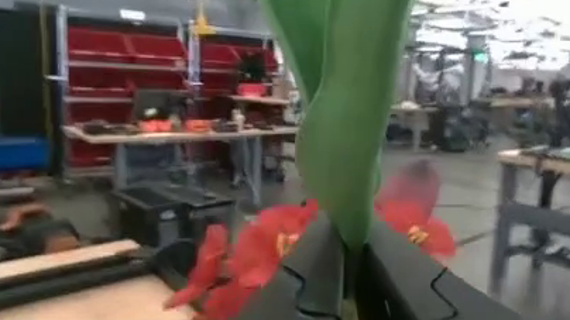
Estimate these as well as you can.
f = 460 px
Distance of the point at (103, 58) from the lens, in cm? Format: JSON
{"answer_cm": 399}
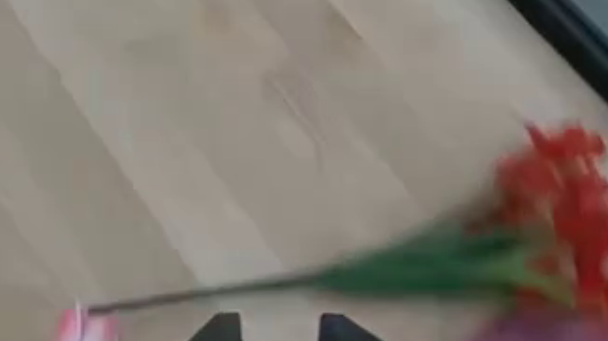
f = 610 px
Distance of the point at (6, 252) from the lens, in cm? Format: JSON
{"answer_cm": 33}
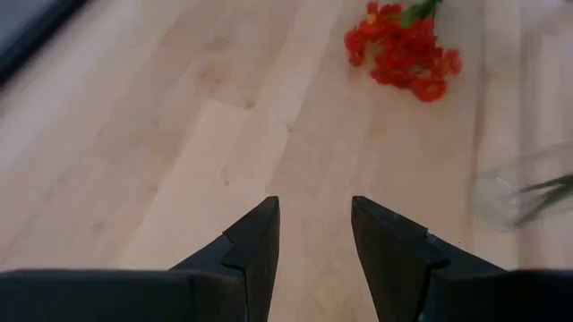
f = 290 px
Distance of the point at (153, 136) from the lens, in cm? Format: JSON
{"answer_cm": 30}
